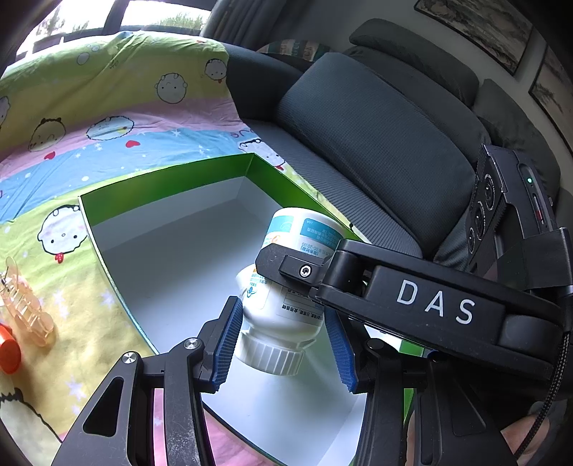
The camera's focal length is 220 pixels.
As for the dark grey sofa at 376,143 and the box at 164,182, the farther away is the dark grey sofa.
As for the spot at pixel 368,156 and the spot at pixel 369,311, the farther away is the spot at pixel 368,156.
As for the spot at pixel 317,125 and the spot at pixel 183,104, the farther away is the spot at pixel 317,125.
